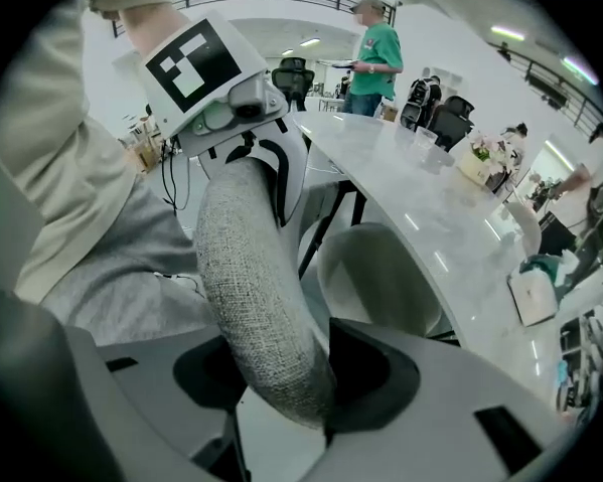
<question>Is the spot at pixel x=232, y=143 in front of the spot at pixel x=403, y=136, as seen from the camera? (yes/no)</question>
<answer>Yes</answer>
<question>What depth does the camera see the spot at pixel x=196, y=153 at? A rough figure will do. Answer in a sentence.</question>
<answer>In this image, the depth of the spot at pixel x=196, y=153 is roughly 5 in.</answer>
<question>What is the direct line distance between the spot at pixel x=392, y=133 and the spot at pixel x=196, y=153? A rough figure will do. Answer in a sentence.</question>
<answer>distance from the spot at pixel x=392, y=133 to the spot at pixel x=196, y=153 is roughly 26 in</answer>
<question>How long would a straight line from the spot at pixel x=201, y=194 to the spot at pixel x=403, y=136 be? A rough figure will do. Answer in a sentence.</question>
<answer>As the crow flies, the spot at pixel x=201, y=194 to the spot at pixel x=403, y=136 is 73 in.</answer>
